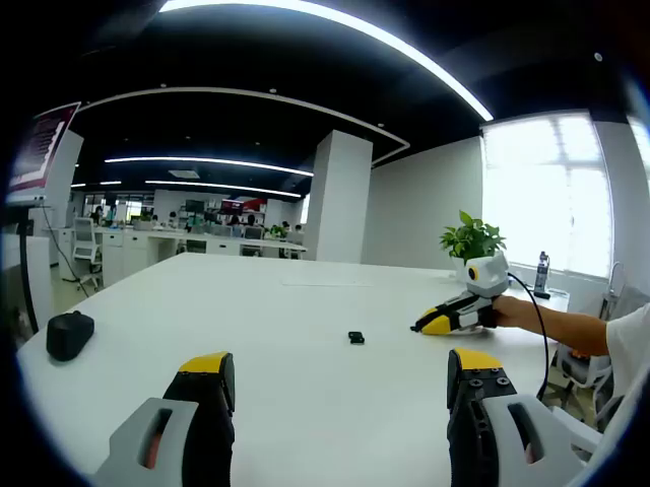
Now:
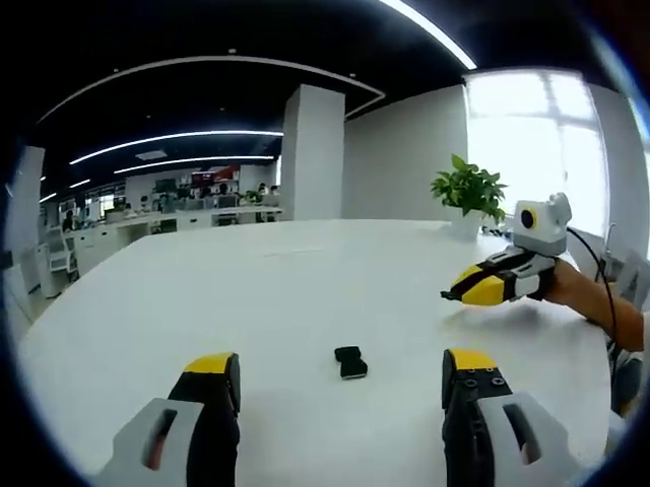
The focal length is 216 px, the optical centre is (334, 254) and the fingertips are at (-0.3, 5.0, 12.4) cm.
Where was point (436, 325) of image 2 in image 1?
[417, 346]
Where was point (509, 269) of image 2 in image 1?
[456, 309]
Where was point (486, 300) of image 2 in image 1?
[440, 330]
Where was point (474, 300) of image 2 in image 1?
[431, 331]
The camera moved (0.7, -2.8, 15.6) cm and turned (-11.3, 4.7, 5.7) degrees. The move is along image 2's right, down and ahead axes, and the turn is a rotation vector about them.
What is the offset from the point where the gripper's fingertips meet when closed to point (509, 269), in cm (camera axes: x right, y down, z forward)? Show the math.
In image 1: (456, 309)
Lens distortion: too large to triangulate
Depth by eye: about 18.6 cm
Right of the camera: about 20.0 cm
Down from the camera: about 1.8 cm
Offset = (right, down, depth) - fingertips = (20.0, 1.8, 18.6) - (-0.3, 5.0, 12.4) = (20.3, -3.2, 6.2) cm
Between the fingers? no
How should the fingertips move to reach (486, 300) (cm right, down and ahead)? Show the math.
In image 1: (440, 330)
Lens distortion: too large to triangulate
Depth by eye: about 16.7 cm
Right of the camera: about 14.8 cm
Down from the camera: about 4.5 cm
Offset = (right, down, depth) - fingertips = (14.8, 4.5, 16.7) - (-0.3, 5.0, 12.4) = (15.1, -0.5, 4.3) cm
Between the fingers? no
